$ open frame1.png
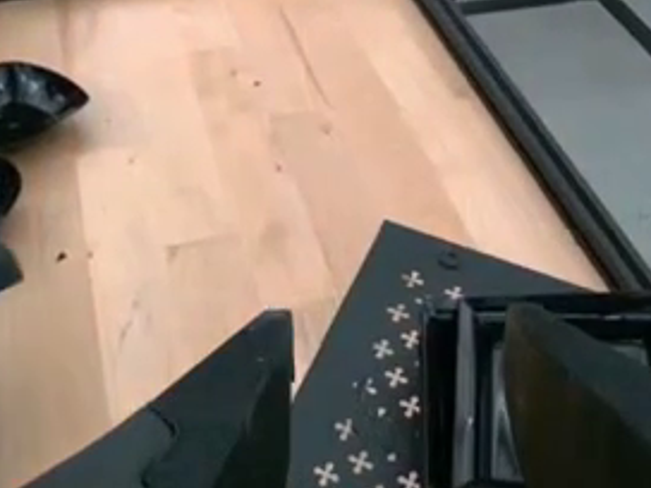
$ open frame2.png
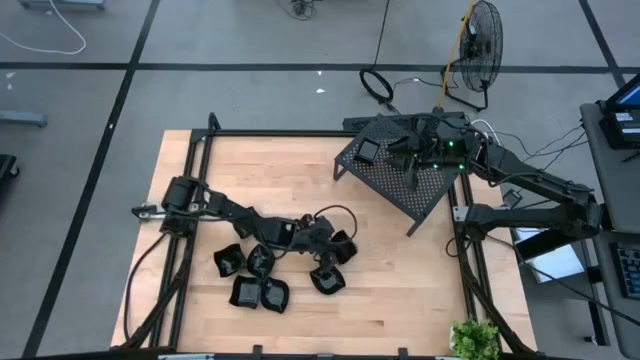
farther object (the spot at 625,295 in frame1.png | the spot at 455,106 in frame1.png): the spot at 455,106 in frame1.png
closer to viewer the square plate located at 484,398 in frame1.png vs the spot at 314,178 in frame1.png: the square plate located at 484,398 in frame1.png
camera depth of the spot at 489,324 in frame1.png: 239 mm
